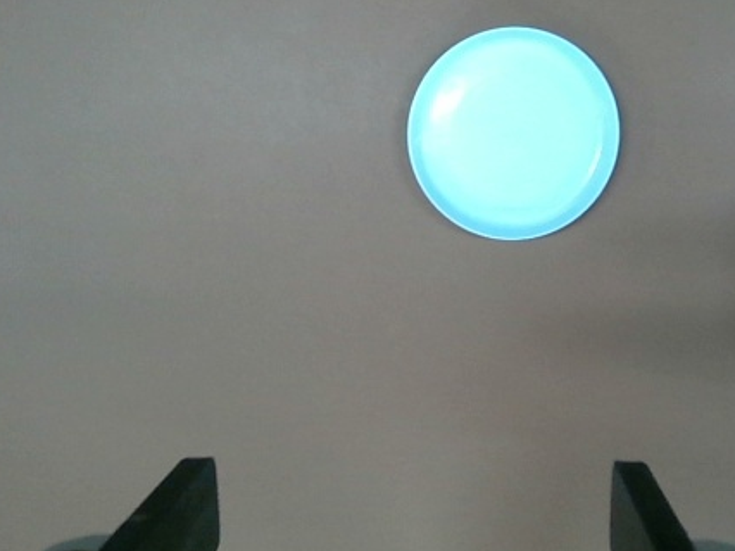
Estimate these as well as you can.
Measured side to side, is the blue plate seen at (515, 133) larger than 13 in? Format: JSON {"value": false}
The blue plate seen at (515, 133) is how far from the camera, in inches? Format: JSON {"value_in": 23.6}
